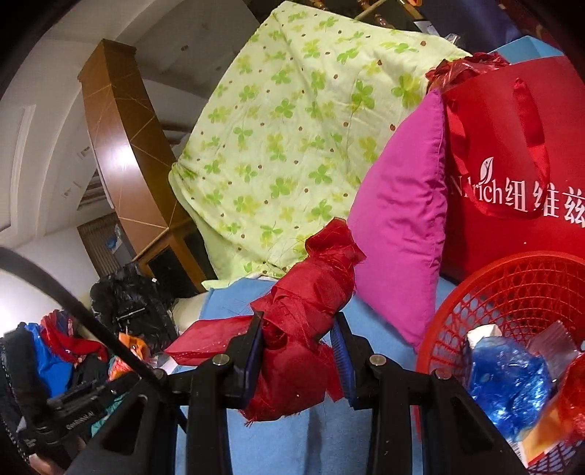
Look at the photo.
Could you check which is nearer to the camera, point (342, 323) or point (229, 91)? Reply in plain English. Of point (229, 91) and point (342, 323), the one nearer the lens is point (342, 323).
Range to the red fabric wad at (311, 314)? Reply in plain English. In camera coordinates, the red fabric wad at (311, 314) has a depth of 0.105 meters.
which is deeper the pink pillow at (406, 216) or point (295, 76)
Reply in plain English. Depth comparison of the pink pillow at (406, 216) and point (295, 76): the farther is point (295, 76).
Figure out whether point (324, 182) or point (335, 129) is nearer the camera. Reply in plain English. Weighing point (335, 129) against point (324, 182) for camera distance, the nearer is point (335, 129).
